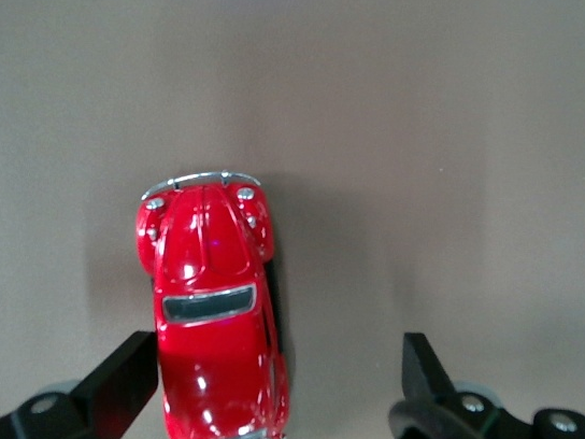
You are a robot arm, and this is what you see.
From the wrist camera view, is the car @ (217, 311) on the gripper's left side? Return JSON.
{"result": true}
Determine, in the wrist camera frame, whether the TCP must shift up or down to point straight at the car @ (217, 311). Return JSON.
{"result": "up"}
